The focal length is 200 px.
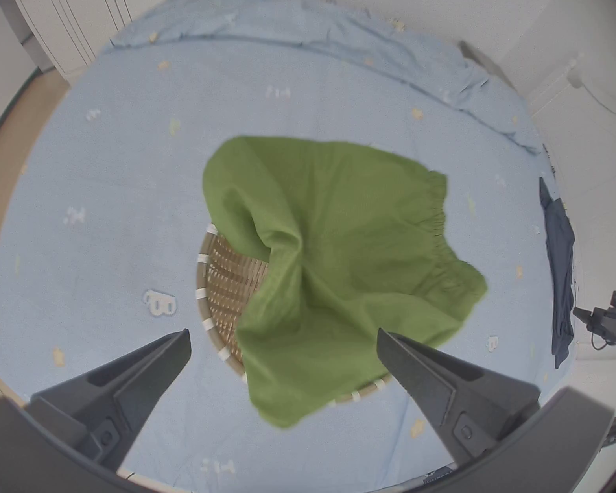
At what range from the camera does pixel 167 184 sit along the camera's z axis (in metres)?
0.25

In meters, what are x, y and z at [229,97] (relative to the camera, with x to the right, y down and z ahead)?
(-0.140, -0.279, 0.305)

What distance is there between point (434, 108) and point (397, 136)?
22.6cm

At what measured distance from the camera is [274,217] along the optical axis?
0.458 ft

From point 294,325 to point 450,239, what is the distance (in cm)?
34.3

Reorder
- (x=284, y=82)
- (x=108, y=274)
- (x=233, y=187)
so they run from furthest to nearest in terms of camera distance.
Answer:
(x=284, y=82) → (x=108, y=274) → (x=233, y=187)

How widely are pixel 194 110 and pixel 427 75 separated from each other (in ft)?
1.99

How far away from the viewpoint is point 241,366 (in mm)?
158

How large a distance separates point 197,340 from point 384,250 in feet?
0.81

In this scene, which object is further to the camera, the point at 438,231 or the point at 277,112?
the point at 277,112

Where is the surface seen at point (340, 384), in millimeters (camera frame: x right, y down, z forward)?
(27, 103, 137)

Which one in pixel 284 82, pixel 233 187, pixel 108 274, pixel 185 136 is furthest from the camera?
pixel 284 82

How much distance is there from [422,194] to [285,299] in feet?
0.60

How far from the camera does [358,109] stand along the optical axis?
35.8 centimetres

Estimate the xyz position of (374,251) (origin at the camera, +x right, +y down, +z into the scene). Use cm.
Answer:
(6.8, 0.6, 20.6)

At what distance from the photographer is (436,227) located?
8.36 inches

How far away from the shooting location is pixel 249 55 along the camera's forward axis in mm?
341

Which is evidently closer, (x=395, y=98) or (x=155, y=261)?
(x=155, y=261)

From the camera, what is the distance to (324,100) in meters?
0.34

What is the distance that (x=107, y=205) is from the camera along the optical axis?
0.734ft

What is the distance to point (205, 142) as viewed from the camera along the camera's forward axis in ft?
0.91

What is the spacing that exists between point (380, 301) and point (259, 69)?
1.577ft

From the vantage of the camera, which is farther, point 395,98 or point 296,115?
point 395,98
